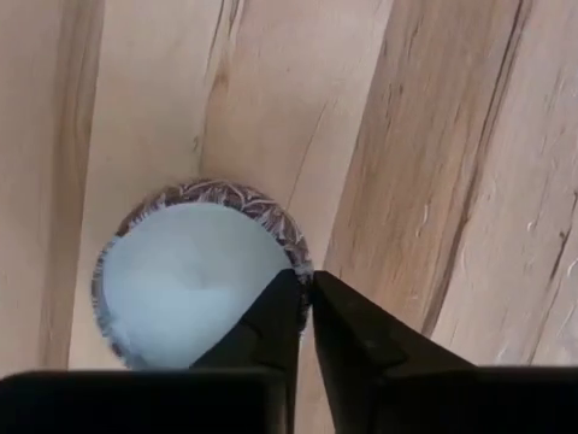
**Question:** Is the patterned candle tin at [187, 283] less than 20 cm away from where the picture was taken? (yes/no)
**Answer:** yes

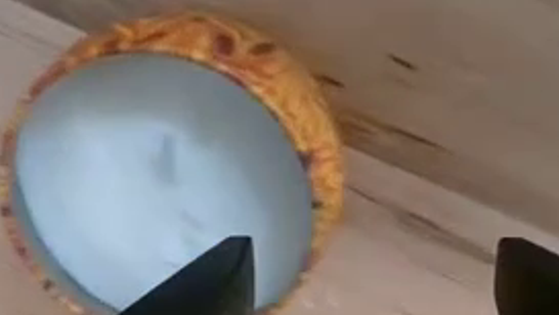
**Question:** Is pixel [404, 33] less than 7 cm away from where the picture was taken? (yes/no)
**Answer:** no

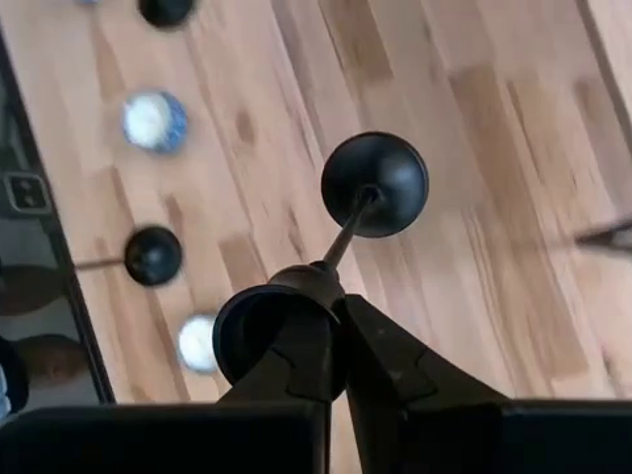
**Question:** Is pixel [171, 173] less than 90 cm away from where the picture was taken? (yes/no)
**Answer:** yes

